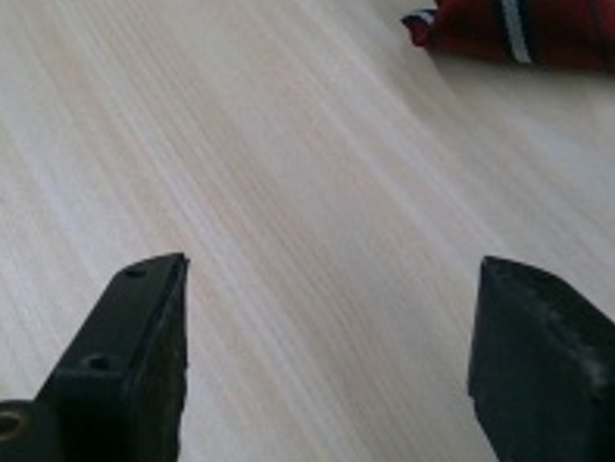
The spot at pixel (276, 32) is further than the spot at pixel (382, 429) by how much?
about 3.5cm
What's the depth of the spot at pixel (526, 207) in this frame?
about 17.9cm
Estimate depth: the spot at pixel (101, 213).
about 19.2cm
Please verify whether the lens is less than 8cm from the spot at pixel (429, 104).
no
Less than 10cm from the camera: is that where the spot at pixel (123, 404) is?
yes
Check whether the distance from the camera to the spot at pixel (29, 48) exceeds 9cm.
yes
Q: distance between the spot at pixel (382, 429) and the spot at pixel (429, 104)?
about 8.8cm
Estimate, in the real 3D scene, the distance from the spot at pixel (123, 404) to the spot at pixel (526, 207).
about 13.5cm
